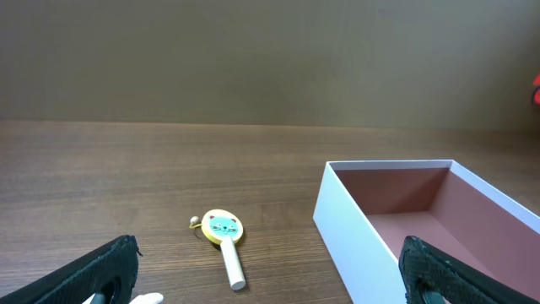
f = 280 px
- What's the spacing between the jaw tips and the cat-faced rattle, in centimetres? A rough figure will do. Answer in JSON.
- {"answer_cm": 23}
